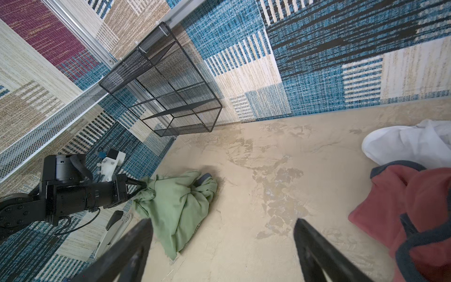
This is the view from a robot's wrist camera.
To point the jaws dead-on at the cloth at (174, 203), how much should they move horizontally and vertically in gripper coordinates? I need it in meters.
0.119 left, 0.230 down

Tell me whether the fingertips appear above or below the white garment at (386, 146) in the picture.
below

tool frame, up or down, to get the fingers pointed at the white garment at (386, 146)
down

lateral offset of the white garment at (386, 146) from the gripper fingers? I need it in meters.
0.305 right

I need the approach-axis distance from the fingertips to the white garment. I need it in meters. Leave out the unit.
0.191

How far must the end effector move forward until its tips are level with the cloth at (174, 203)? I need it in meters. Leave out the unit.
0.231

